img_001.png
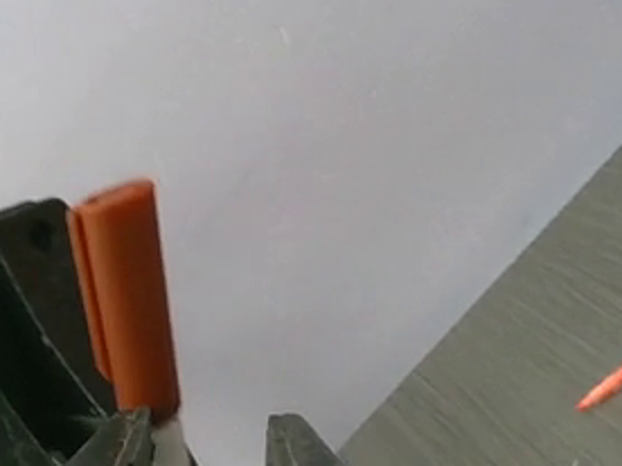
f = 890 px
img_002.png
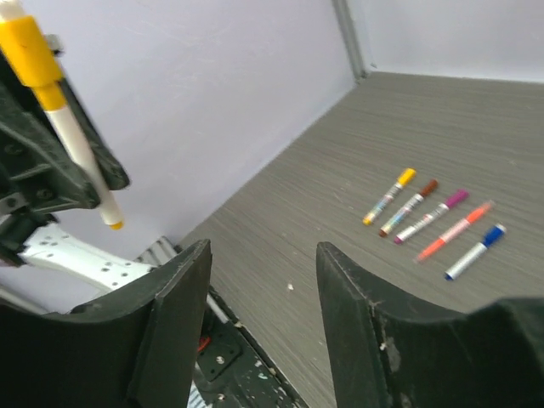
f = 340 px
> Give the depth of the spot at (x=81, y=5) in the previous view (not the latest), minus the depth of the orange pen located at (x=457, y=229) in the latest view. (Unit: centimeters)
18.8 centimeters
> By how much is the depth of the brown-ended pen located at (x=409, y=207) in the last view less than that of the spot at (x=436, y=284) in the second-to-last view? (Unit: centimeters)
25.2 centimeters
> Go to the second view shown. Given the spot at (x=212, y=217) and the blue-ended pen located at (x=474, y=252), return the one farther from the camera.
the spot at (x=212, y=217)
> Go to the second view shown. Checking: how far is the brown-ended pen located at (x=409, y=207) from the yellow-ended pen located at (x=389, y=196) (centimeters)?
4.5 centimeters
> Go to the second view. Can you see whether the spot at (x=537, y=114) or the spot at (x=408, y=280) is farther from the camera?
the spot at (x=537, y=114)
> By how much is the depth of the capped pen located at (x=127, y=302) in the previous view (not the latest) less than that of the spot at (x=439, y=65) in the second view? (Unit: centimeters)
64.5 centimeters
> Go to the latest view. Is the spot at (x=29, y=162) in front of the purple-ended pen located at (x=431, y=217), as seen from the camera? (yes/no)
yes
